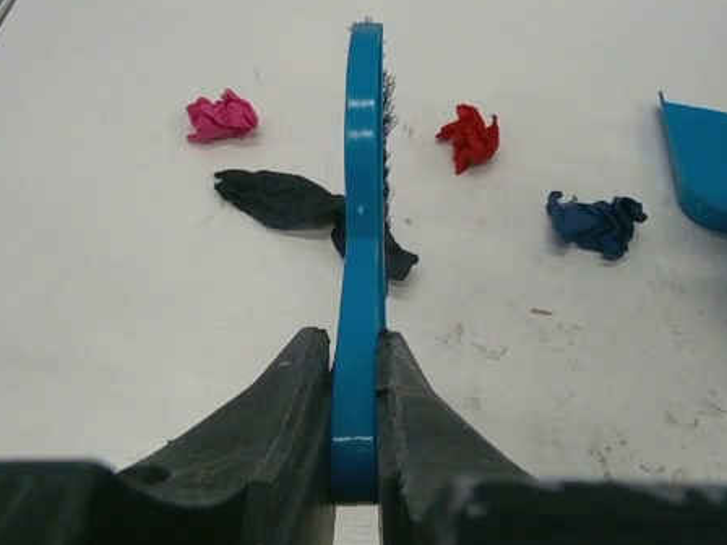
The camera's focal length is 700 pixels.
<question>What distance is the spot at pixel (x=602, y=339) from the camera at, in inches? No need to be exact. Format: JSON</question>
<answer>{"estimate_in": 16}</answer>
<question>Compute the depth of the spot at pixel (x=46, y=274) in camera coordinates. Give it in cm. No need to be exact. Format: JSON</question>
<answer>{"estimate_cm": 41}</answer>
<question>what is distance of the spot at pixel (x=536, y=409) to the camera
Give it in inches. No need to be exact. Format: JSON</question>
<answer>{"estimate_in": 15}</answer>
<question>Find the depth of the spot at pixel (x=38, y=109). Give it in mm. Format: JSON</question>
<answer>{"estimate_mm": 472}</answer>
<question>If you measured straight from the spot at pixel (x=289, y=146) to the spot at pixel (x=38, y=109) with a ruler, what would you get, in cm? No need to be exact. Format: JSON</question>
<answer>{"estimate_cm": 17}</answer>
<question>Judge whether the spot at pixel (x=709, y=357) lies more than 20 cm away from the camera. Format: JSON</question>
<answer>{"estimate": true}</answer>
